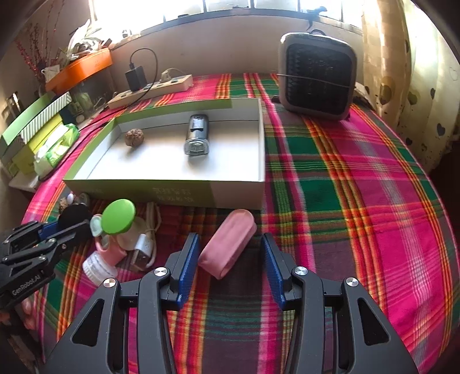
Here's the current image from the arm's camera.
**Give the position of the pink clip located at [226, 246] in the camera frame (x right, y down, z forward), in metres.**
(-0.002, 0.033, 0.107)

